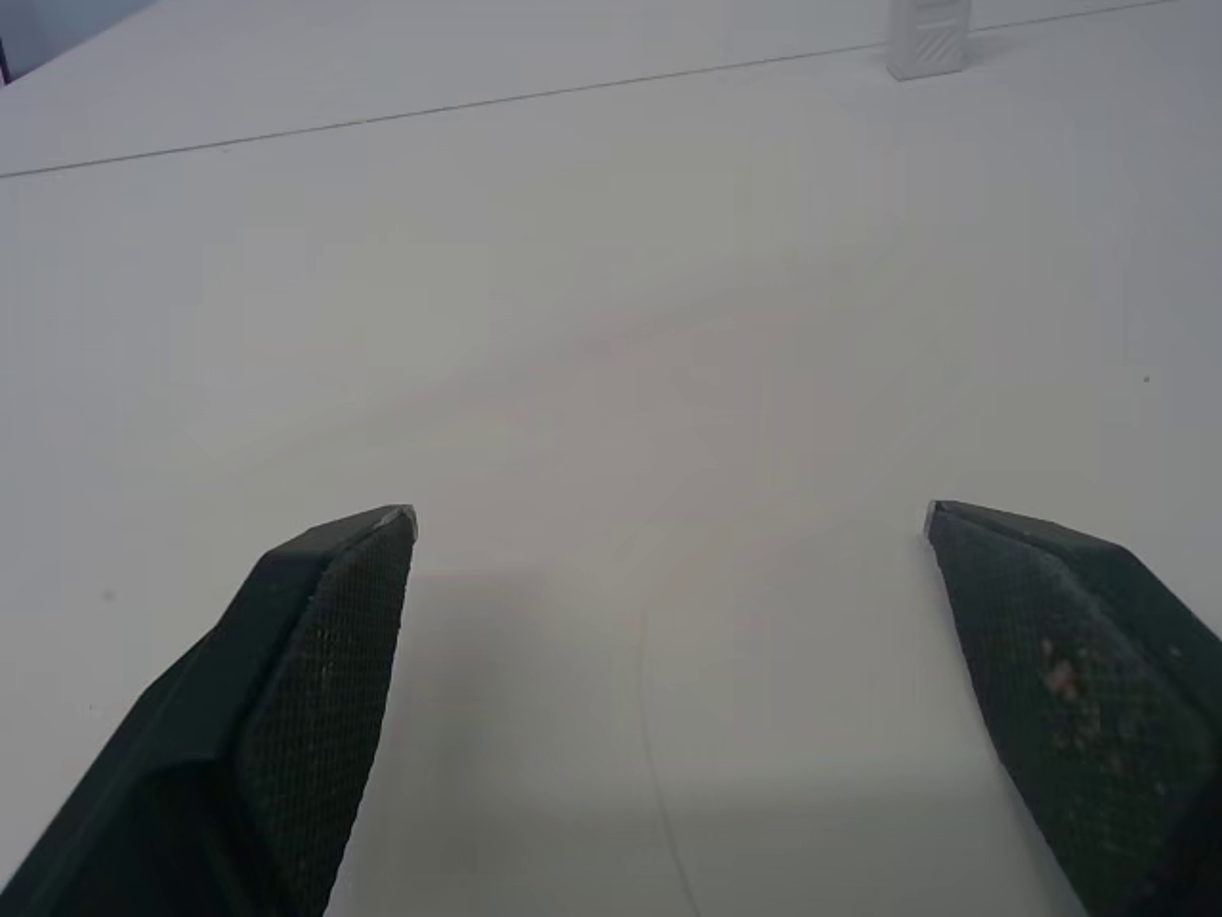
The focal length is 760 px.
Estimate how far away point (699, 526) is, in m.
0.116
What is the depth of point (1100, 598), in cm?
6.7
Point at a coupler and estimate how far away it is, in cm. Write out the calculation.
Location: (930, 35)
Edges: (886, 40), (969, 40)
Size in the image = 969 - 886 = 83 px
Real size ≈ 2.4 cm
Depth = focal length × real size / size in the image = 760 × 2.4 / 83 = 22.0 cm
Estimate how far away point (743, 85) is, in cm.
25.0
